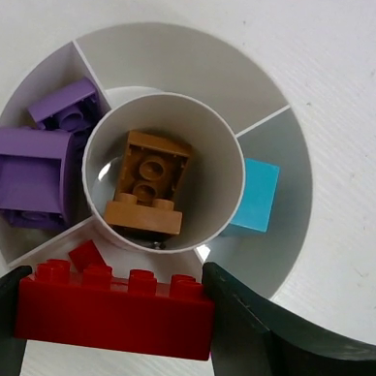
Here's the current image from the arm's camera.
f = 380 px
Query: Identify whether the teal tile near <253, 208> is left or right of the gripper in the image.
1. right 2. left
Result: 1.
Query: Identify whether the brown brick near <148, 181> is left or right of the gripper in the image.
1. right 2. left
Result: 1.
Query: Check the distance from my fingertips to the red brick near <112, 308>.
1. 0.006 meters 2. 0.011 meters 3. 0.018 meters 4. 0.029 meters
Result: 4.
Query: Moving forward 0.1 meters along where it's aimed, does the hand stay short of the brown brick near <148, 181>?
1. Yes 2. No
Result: 2.
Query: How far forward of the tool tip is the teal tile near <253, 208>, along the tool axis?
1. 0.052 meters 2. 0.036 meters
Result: 2.
